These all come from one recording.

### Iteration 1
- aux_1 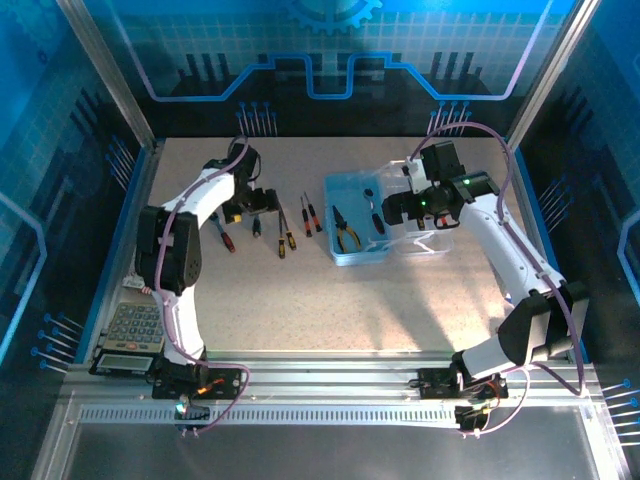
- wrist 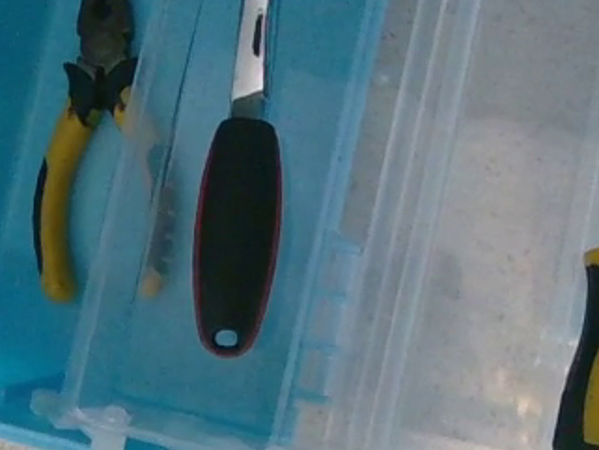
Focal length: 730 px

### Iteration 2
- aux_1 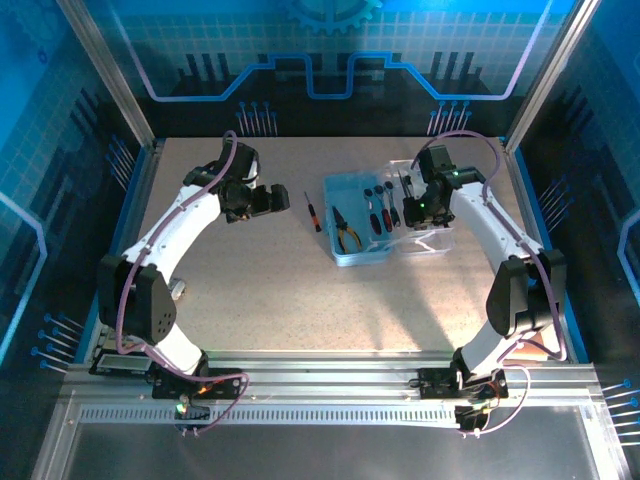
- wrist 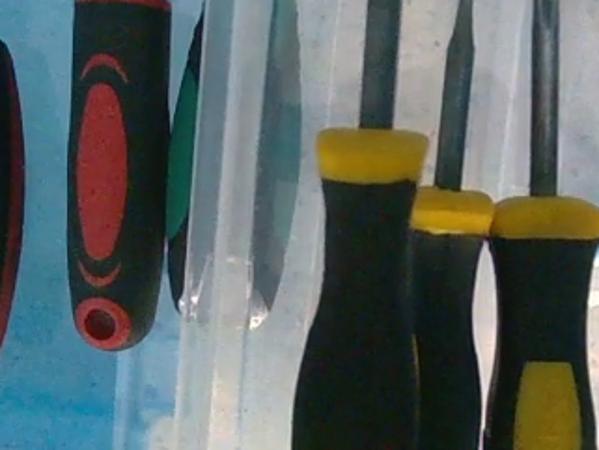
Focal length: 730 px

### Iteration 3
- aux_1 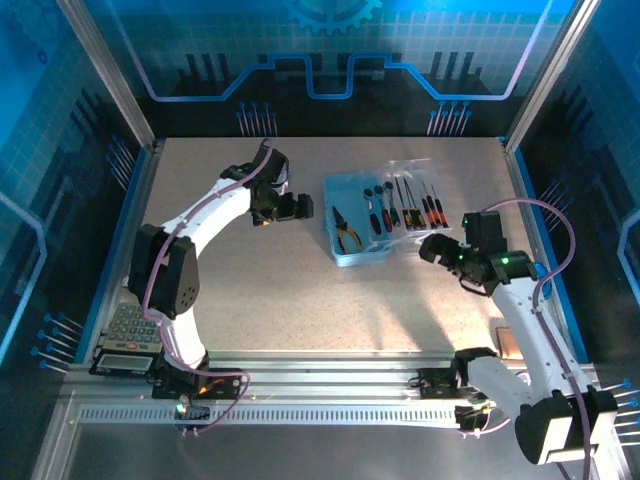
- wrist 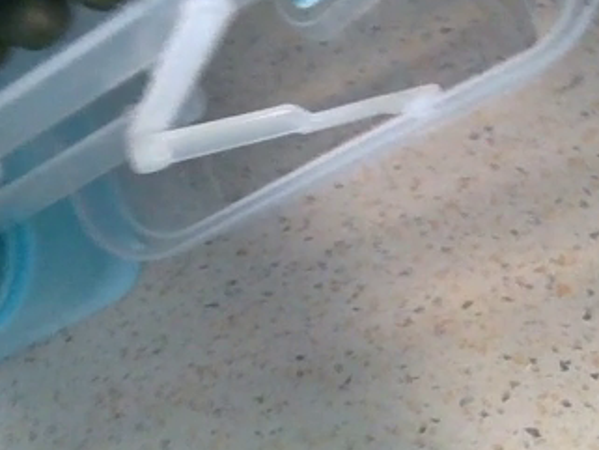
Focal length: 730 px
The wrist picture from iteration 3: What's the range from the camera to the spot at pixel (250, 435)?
about 25.7 cm
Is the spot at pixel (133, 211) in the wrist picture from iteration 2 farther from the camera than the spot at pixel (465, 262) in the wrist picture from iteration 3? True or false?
false
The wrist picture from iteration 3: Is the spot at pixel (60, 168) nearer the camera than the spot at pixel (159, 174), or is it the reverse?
the spot at pixel (60, 168)
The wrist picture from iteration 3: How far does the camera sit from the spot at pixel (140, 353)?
about 27.5 cm
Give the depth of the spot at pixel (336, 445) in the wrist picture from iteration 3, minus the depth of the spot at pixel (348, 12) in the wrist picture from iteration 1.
-5.3 cm
